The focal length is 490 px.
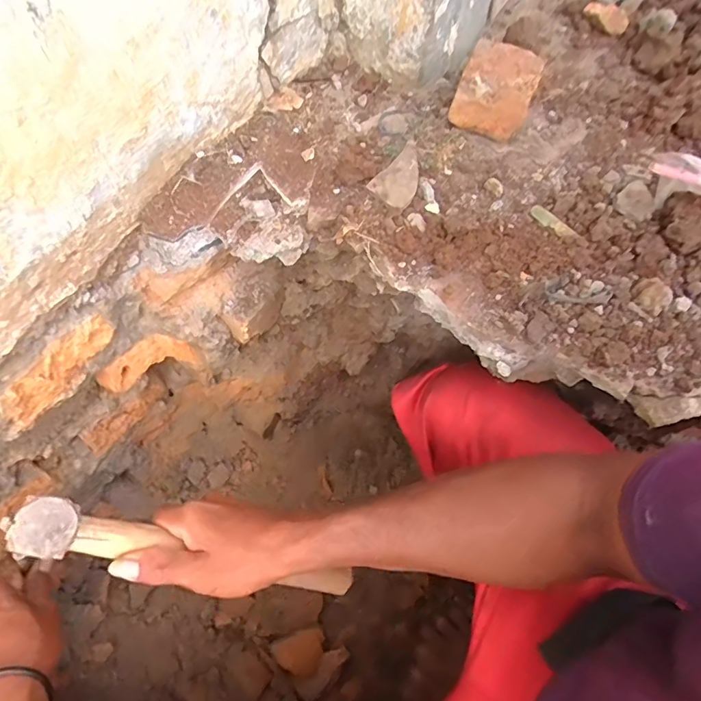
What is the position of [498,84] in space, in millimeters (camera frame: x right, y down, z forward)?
(131, -236, 435)

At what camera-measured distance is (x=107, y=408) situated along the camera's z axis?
52.0 centimetres

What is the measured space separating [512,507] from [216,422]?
0.448 meters

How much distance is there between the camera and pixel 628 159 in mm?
455

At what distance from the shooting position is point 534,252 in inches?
16.02

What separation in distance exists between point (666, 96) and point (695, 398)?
0.325 metres

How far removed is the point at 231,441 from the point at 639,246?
0.546 metres

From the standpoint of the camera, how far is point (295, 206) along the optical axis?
0.435 meters

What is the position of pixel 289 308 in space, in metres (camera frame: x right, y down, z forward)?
(-0.065, -0.045, 0.524)

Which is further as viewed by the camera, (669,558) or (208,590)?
(208,590)

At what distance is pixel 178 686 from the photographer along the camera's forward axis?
0.600 meters

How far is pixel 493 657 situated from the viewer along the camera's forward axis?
15.57 inches

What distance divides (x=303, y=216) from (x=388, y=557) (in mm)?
292

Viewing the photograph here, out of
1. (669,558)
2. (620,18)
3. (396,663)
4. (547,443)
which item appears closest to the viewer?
(669,558)

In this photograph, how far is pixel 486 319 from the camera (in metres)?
0.389

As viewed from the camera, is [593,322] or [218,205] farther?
[218,205]

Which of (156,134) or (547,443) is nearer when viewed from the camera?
(156,134)

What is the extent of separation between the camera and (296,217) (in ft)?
1.420

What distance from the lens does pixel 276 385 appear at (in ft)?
2.140

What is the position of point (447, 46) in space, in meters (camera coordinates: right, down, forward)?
(0.096, -0.303, 0.489)

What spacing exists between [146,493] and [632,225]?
2.086 feet

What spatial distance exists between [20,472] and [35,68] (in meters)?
0.372

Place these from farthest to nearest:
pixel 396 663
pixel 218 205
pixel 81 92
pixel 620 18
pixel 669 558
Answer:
pixel 396 663
pixel 620 18
pixel 218 205
pixel 81 92
pixel 669 558
